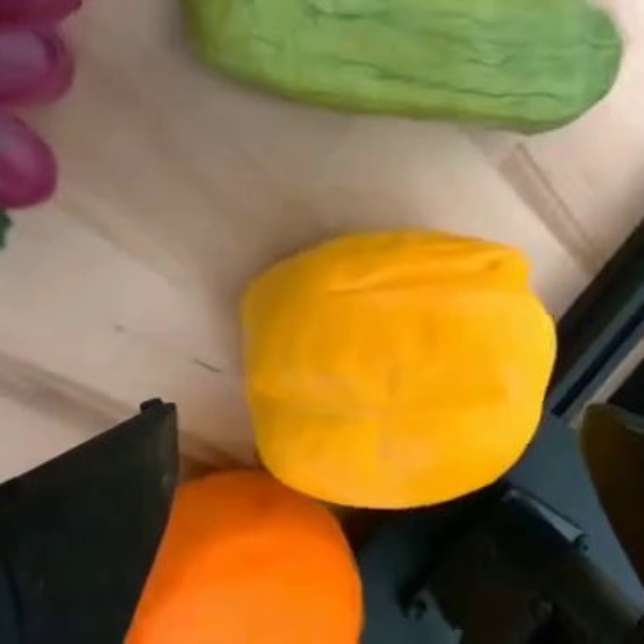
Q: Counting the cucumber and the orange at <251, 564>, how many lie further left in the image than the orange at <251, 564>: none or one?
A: None.
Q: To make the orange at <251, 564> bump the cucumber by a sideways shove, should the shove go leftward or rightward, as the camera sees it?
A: Rightward.
